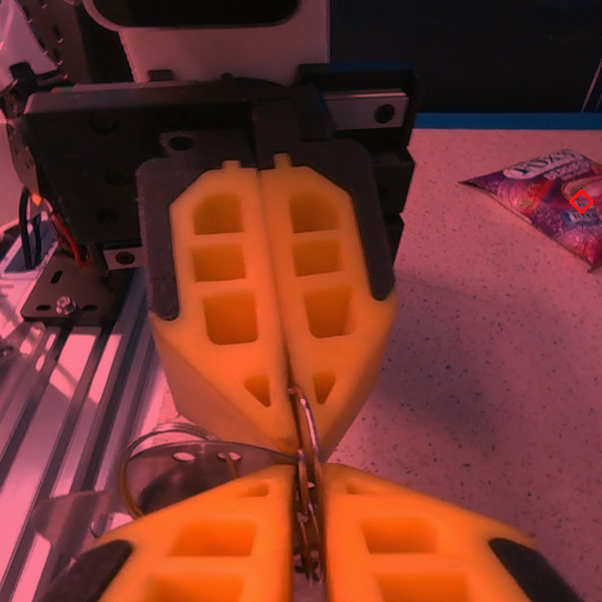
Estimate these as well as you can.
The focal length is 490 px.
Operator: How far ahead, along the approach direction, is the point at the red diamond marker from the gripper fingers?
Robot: 36.7 centimeters
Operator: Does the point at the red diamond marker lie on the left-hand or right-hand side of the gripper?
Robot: Right
